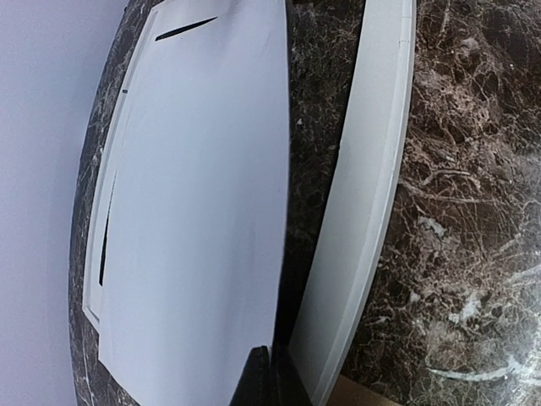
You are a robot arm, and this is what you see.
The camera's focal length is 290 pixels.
- camera range to pixel <32, 54>: 34.4cm.
- dist pixel <440, 354> to pixel <275, 62>: 20.4cm.
- d(pixel <40, 295>, pixel <32, 54>): 42.8cm.
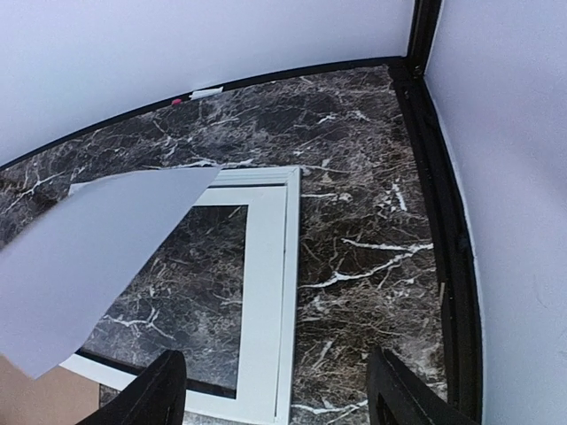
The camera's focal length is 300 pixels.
- camera range to pixel <370, 278>: 35.1cm.
- dist pixel <268, 118> to pixel <434, 85>: 28.0cm.
- d(pixel <370, 278>, pixel <514, 104>): 25.9cm.
